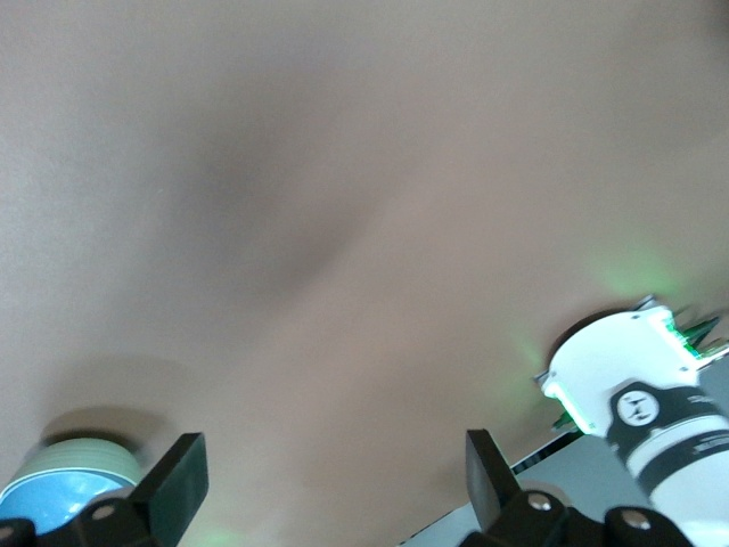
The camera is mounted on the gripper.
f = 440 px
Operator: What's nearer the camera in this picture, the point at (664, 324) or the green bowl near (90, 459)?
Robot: the green bowl near (90, 459)
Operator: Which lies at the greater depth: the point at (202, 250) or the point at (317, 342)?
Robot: the point at (317, 342)
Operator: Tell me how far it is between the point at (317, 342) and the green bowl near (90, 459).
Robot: about 10.5 inches
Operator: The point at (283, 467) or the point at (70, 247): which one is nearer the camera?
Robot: the point at (70, 247)
